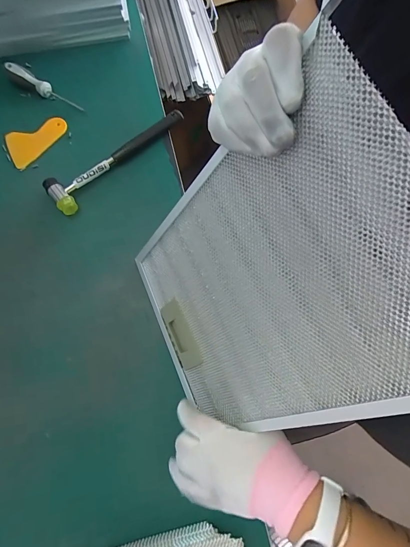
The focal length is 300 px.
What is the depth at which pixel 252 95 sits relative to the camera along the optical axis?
0.21 meters

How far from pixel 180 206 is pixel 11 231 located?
0.31 meters

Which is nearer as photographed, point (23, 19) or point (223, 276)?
point (223, 276)

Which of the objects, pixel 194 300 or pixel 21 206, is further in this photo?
pixel 21 206

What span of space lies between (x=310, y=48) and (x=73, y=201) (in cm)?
37.3

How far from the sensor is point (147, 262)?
0.42 meters

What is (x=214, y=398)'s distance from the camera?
356 millimetres

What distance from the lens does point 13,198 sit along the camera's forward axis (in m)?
0.48

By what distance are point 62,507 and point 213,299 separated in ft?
1.07

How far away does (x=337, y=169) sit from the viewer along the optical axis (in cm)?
22.9

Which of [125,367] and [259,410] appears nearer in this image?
[259,410]

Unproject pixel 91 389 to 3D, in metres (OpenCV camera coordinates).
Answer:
(-0.161, 0.164, 0.431)

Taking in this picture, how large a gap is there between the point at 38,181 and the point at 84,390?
0.33 meters

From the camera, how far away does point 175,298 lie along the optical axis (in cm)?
38.8

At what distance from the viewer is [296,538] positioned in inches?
10.62

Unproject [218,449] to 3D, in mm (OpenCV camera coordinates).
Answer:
(14, 182, 315)

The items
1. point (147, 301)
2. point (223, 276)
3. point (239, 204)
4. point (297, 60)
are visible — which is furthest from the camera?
point (147, 301)

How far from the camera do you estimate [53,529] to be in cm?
36.8

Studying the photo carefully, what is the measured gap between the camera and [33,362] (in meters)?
0.43

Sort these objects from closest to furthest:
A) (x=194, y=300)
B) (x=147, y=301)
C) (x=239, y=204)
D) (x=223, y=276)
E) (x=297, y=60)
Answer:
(x=297, y=60), (x=239, y=204), (x=223, y=276), (x=194, y=300), (x=147, y=301)

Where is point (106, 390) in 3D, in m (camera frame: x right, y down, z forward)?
(-0.141, 0.167, 0.434)

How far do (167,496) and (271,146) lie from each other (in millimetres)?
420

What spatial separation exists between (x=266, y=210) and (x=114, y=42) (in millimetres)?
530
